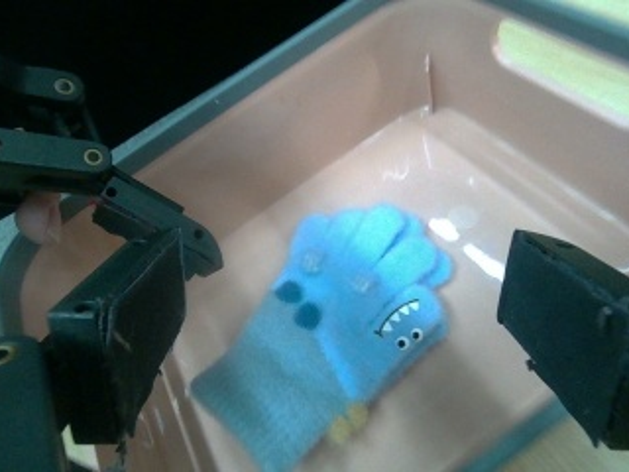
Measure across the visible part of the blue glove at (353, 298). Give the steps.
Actual size ≈ 13.4 cm
Endpoints: (227, 428), (423, 227)
Apparent size = √((423 - 227)² + (428 - 227)²) = 281 px
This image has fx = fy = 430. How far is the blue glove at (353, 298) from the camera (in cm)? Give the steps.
Depth = focal length · actual size / apparent size = 430 · 13.4 / 281 = 20.5 cm
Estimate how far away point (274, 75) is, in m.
0.223
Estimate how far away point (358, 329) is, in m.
0.194
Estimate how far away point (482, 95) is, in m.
0.237
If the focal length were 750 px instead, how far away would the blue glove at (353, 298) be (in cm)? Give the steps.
Depth = focal length · actual size / apparent size = 750 · 13.4 / 281 = 35.8 cm
